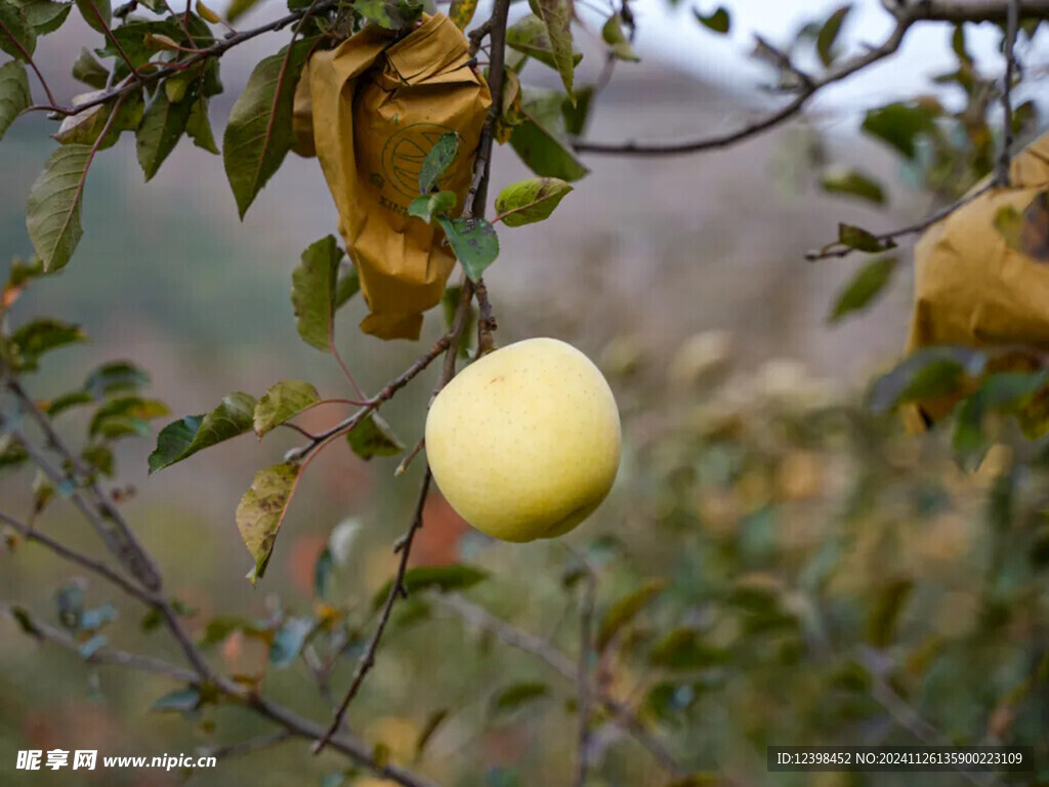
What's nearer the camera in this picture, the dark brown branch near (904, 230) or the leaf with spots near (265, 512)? Pretty sure it's the leaf with spots.
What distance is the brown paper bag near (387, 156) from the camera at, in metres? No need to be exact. Around 0.55 m.
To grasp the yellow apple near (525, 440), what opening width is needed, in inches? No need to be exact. That'd be about 3 in.
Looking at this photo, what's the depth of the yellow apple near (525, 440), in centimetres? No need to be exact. Around 51 cm.
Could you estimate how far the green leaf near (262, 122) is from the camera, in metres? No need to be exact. Roughly 0.56 m.
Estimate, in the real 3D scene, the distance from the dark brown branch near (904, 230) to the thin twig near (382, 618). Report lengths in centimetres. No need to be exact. 31 cm
